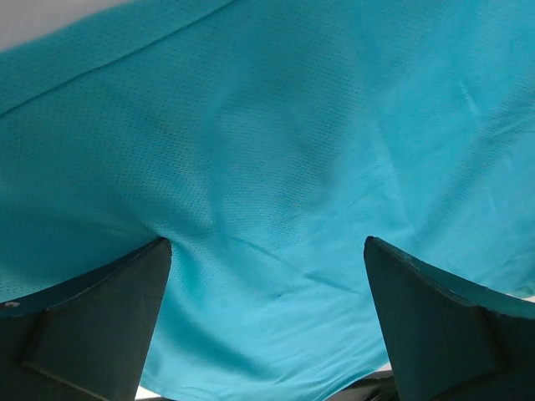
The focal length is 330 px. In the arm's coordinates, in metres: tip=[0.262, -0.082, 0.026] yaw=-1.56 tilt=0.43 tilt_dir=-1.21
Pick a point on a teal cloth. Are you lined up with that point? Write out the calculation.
Teal cloth: at (264, 134)
Spot straight below the gripper: (253, 228)
Offset right in the image ~ 0.008 m
Offset up in the image ~ 0.047 m
Image right, in the arm's axes = (cos(yaw), sin(yaw)) = (cos(-1.56), sin(-1.56)) = (0.011, -1.000)
Image up, in the arm's axes = (-sin(yaw), cos(yaw)) = (1.000, 0.011)
Move = offset right * image right + offset up * image up = 0.008 * (0.011, -1.000) + 0.047 * (1.000, 0.011) = (0.047, -0.007) m
Goal = tip + move = (0.262, -0.082) + (0.047, -0.007) = (0.309, -0.089) m
Length of the move = sqrt(0.047**2 + (-0.007)**2) = 0.048 m
Lined up (within 0.02 m)? 0.048 >= 0.02, so no
